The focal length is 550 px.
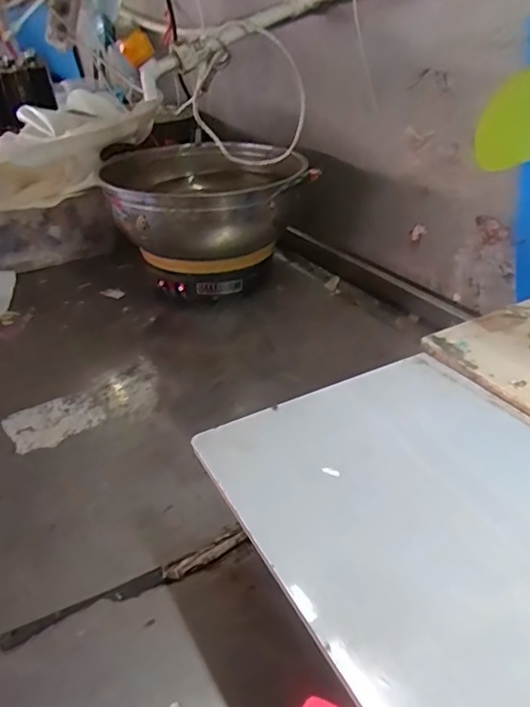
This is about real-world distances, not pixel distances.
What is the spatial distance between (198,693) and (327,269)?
76.0 centimetres

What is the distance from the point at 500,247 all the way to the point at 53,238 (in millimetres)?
742

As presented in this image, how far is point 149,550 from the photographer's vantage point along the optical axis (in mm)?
483

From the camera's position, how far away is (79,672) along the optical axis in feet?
1.293

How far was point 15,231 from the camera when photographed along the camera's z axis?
3.119 ft

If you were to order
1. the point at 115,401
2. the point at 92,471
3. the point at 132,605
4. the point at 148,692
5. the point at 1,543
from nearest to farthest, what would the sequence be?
the point at 148,692 < the point at 132,605 < the point at 1,543 < the point at 92,471 < the point at 115,401

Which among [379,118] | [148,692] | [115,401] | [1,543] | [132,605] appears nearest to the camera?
[148,692]

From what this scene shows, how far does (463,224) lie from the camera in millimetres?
717

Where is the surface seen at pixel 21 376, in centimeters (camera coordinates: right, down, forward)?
(-34.2, 3.2, 76.8)

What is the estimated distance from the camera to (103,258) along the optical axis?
1.030 meters

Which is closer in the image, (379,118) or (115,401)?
(115,401)

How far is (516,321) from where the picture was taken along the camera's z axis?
1.759ft

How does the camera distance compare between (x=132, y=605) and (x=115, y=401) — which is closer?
(x=132, y=605)

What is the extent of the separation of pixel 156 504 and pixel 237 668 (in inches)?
7.07

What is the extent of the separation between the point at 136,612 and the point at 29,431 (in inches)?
10.89

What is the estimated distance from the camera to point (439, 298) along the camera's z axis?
80.9cm

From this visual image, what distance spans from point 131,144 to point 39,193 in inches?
7.81

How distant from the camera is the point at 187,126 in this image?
1.222 meters

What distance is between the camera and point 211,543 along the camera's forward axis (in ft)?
1.609

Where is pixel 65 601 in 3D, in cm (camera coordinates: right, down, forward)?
(-16.2, 20.2, 44.5)

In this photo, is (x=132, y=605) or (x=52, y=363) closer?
(x=132, y=605)

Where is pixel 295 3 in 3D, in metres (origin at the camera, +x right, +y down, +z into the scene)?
(0.045, -0.508, 0.792)

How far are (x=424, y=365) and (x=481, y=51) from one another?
0.381m
